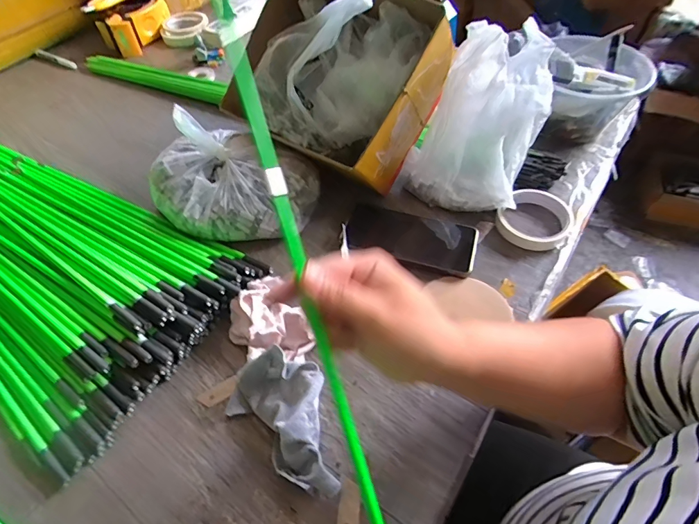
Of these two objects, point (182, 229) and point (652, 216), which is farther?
point (652, 216)

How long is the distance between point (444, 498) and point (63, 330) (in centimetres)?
39.7

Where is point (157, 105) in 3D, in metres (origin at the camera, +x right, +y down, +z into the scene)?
(-0.327, -0.267, 0.676)

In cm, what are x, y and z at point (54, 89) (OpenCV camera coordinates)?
(-54.5, -32.0, 73.4)

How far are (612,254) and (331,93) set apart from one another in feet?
4.000

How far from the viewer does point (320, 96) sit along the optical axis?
0.502m

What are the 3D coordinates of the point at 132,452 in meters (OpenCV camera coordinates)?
(-0.199, 0.174, 0.363)

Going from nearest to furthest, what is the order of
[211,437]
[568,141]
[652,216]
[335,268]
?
[335,268] → [211,437] → [568,141] → [652,216]

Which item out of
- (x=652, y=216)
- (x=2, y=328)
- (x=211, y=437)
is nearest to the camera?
(x=211, y=437)

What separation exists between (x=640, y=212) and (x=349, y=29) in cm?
136.2

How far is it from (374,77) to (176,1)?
65.8 centimetres

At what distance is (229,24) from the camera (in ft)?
2.659

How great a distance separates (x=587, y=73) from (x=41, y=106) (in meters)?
0.879

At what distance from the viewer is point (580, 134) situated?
0.559 meters

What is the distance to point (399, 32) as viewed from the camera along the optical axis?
46.9cm

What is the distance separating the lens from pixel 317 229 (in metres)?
0.516

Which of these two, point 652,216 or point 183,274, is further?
point 652,216

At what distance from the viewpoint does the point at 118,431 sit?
0.371 metres

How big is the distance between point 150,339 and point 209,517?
0.170m

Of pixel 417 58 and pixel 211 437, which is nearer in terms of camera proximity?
pixel 211 437

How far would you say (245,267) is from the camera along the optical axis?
1.518ft

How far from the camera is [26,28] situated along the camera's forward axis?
0.764m

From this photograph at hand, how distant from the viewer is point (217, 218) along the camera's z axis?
18.85 inches
